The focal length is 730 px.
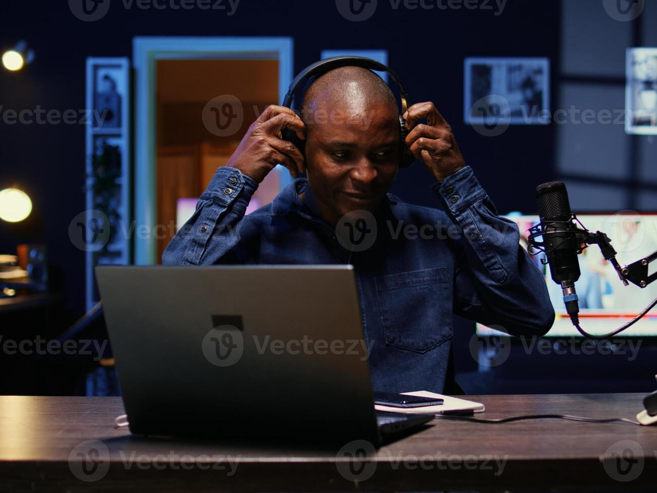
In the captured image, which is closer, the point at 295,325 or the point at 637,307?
the point at 295,325

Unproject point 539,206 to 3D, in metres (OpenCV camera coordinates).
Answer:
(0.34, -0.06, 1.16)

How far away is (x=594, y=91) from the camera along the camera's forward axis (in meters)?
4.39

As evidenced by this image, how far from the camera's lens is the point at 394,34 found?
174 inches

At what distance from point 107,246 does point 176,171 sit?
3278 mm

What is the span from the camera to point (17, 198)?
4509mm

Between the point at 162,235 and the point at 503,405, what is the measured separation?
472cm

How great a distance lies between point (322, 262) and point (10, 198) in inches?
135

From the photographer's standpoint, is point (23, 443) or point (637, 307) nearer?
point (23, 443)

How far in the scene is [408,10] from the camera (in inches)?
174

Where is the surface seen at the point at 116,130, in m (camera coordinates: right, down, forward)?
(-1.27, -0.70, 4.44)

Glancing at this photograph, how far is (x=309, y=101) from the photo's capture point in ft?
5.08

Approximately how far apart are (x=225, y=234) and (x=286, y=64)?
123 inches

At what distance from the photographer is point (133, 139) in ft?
14.8

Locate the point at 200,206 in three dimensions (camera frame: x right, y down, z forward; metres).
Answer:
(-0.26, -0.08, 1.49)

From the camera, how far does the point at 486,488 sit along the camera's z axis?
86 cm

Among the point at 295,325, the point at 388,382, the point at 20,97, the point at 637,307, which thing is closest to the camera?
the point at 295,325

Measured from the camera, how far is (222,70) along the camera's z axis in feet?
23.0

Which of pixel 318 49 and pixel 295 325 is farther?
pixel 318 49

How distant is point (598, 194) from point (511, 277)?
3.21 m

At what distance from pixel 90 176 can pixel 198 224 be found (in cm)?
310

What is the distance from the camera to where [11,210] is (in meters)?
4.50

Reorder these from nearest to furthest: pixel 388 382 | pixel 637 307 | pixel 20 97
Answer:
pixel 388 382 < pixel 637 307 < pixel 20 97
